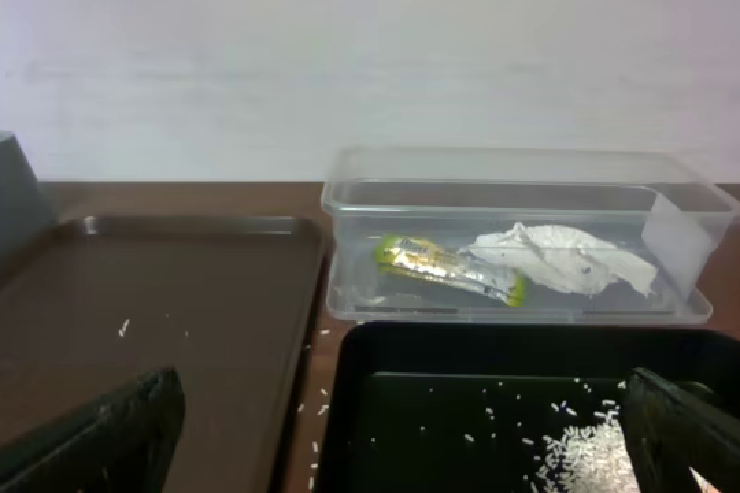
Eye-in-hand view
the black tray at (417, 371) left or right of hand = right
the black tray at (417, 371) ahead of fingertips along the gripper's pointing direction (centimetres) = 18
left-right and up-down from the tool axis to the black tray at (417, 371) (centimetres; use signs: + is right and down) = [1, 14]
